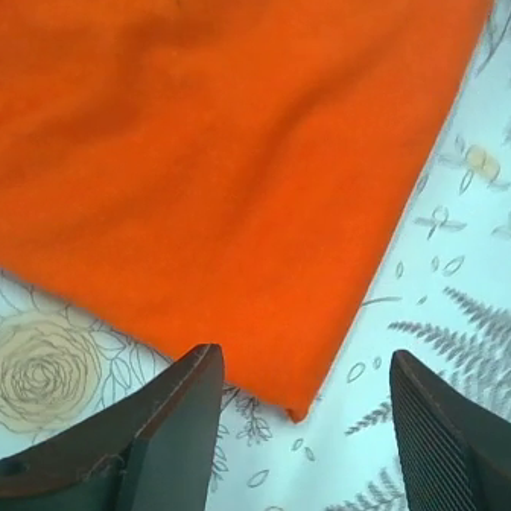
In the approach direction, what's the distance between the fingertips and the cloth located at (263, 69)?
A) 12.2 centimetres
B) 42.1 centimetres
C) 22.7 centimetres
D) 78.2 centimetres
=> A) 12.2 centimetres
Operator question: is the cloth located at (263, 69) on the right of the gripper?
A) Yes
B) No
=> B) No
